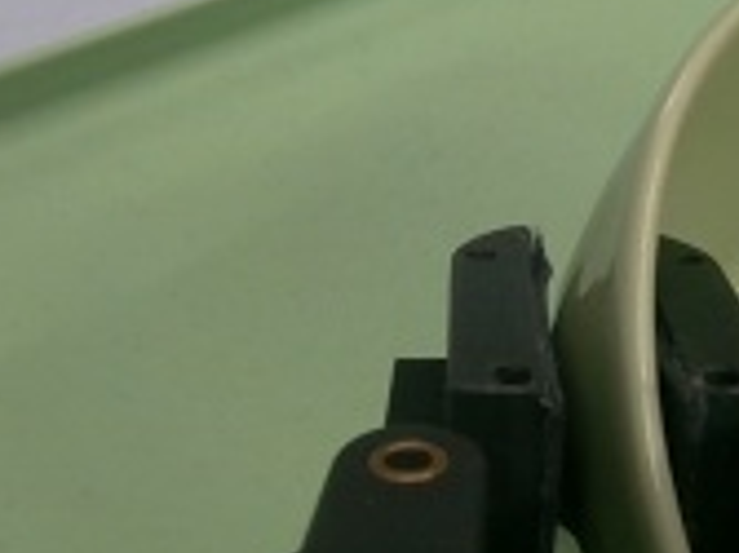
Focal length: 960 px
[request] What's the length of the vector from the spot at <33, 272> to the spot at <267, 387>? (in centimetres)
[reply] 4.4 centimetres
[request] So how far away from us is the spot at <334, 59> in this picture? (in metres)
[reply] 0.207 metres
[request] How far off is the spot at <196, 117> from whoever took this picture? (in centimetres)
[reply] 19.3 centimetres
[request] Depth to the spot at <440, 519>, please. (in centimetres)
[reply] 6.4 centimetres
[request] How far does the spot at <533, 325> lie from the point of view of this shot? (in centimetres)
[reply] 8.4 centimetres
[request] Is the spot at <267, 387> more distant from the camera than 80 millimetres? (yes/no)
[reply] yes
